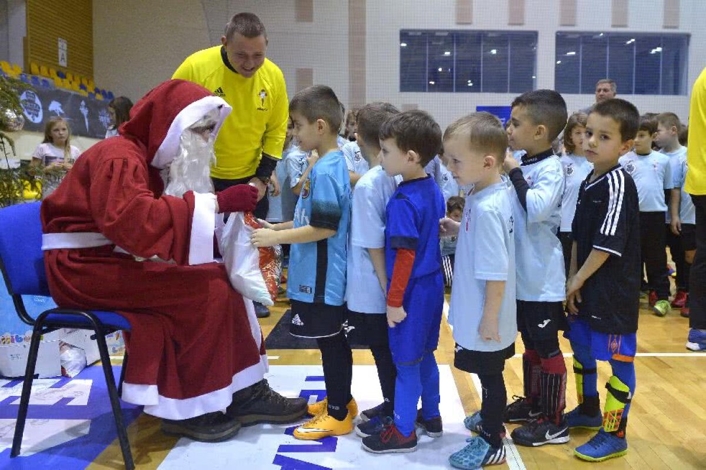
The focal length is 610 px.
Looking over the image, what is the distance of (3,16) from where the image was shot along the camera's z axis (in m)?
9.88

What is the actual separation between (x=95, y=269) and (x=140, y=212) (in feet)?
1.13

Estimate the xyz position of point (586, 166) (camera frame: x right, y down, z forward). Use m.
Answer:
(1.71, -0.50, 4.46)

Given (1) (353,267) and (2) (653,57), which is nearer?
(1) (353,267)

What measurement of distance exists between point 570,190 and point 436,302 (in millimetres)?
2521

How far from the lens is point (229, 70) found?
3340mm

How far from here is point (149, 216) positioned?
7.02 ft

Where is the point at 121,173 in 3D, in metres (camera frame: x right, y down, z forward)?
(-0.83, -0.22, 2.17)

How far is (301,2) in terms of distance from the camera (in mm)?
9852

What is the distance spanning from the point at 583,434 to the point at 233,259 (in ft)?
5.29

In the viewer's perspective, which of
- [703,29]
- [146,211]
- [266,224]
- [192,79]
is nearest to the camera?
[146,211]

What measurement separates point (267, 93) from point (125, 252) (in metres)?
1.49

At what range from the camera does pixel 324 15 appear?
9.88 metres

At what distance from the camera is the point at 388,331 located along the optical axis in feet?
7.72

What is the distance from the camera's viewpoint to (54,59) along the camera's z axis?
34.7ft

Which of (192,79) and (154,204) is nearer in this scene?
(154,204)

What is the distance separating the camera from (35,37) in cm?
1009

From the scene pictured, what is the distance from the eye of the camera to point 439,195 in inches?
92.1

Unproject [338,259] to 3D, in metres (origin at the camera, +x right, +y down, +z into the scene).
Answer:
(-0.06, 0.09, 2.39)

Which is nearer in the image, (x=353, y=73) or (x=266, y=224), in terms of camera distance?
(x=266, y=224)

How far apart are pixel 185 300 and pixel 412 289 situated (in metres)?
0.86

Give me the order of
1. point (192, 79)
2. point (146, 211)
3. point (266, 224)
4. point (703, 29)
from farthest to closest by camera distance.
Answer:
point (703, 29), point (192, 79), point (266, 224), point (146, 211)

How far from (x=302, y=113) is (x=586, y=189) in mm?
1141
